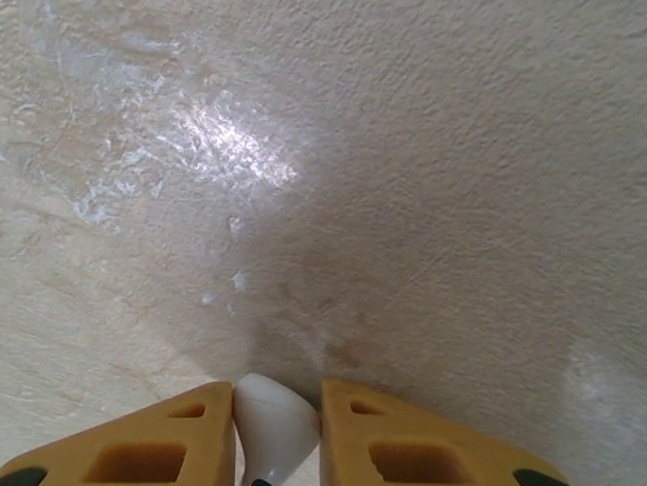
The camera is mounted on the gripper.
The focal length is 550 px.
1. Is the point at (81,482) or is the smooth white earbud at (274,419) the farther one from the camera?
the smooth white earbud at (274,419)
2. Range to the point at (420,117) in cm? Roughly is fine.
7 centimeters
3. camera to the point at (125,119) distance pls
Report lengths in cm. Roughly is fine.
8 centimeters
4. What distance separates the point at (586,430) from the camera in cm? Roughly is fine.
8 centimeters
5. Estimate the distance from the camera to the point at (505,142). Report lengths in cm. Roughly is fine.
7 centimeters
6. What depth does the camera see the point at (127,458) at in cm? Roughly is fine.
7 centimeters
